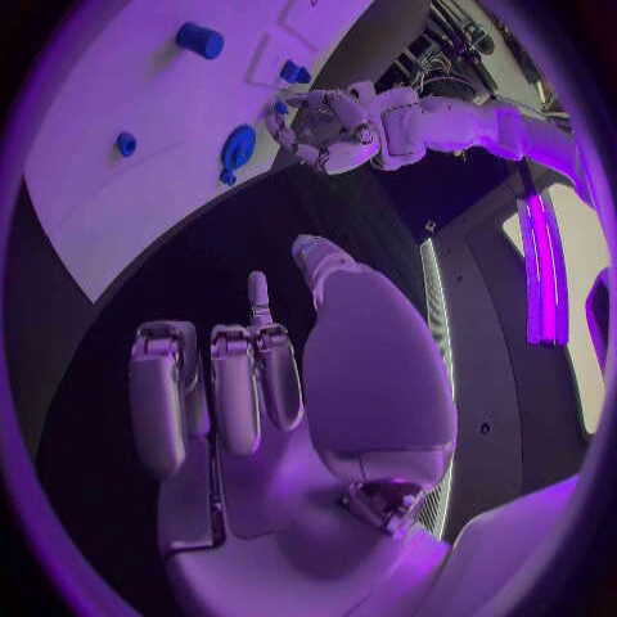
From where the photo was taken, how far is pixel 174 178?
0.471ft

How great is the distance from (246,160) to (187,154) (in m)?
0.103

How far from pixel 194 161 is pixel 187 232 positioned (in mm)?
100

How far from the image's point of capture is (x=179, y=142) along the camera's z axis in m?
0.116

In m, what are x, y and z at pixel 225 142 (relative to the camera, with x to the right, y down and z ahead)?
(-0.107, -0.178, 0.178)

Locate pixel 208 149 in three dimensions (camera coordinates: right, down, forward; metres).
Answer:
(-0.120, -0.158, 0.163)

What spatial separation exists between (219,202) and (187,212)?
0.267ft

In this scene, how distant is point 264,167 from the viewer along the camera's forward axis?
1.106ft

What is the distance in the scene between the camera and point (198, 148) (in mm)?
147

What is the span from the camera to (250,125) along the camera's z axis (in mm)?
191

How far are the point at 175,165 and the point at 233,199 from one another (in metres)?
0.173

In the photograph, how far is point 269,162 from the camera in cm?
33.7

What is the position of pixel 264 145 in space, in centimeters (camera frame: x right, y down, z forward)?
(-7.6, -24.0, 26.4)

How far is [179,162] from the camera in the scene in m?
0.136

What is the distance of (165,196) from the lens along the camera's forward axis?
0.486ft

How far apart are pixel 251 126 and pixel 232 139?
4.1 cm

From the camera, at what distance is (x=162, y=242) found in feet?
0.642
